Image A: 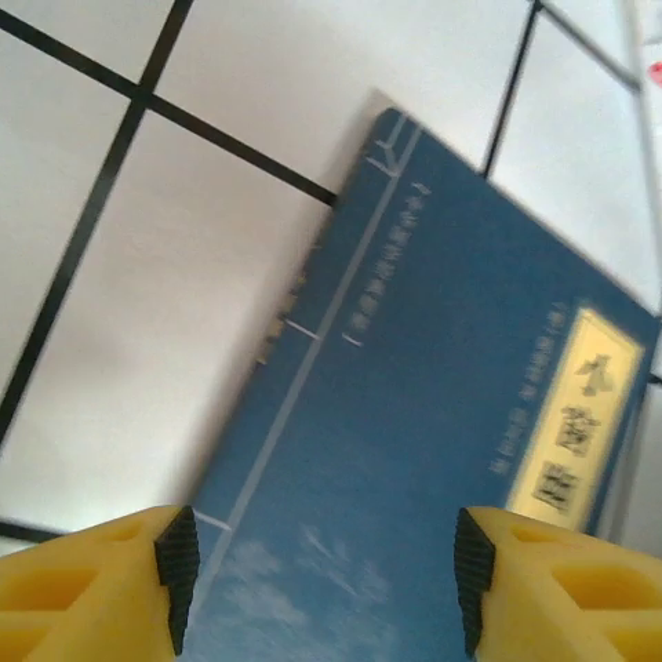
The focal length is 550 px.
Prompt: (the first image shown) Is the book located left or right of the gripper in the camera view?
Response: Right.

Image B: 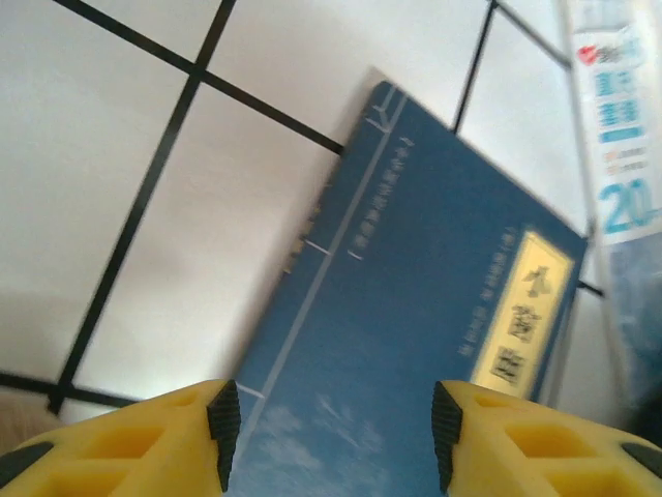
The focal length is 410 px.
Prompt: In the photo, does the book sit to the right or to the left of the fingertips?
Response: Right.

